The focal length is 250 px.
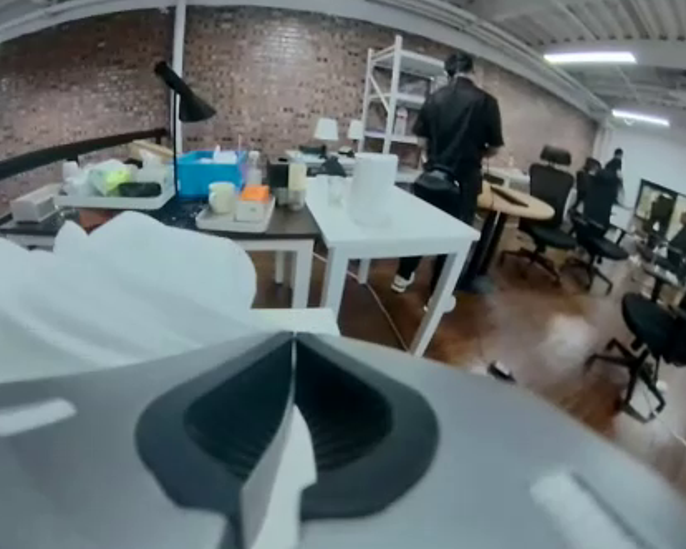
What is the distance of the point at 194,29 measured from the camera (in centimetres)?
146.9

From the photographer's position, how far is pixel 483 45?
2.40 metres

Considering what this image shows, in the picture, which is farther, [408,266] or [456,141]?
[408,266]

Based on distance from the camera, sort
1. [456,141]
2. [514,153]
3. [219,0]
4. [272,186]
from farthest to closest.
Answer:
[514,153] → [219,0] → [456,141] → [272,186]

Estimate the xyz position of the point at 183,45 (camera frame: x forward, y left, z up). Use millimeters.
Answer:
(1473, 1540, 2229)

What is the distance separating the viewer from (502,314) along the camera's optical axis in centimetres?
176.3

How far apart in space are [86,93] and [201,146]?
62.99 inches

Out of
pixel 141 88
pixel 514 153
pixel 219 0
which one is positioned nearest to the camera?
pixel 219 0

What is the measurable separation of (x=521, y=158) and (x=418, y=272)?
3.42 meters

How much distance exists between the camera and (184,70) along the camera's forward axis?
1.69m

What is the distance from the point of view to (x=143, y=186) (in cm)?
56.9

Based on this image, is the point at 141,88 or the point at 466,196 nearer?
the point at 466,196

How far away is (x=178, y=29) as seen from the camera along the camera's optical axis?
4.369 ft

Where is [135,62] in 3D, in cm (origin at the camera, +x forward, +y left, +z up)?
(142.8, 216.1, 215.9)

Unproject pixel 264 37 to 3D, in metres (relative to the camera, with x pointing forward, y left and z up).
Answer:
(1.766, 0.737, 2.446)

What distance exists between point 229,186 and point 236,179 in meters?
0.20

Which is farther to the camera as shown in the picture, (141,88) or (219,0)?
(141,88)

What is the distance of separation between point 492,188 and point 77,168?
8.115ft

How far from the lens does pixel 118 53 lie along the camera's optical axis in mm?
1294

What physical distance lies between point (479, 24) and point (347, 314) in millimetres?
3436

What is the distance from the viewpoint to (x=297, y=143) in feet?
8.26

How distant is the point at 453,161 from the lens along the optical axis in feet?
3.86

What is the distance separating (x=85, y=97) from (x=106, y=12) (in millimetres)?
1030
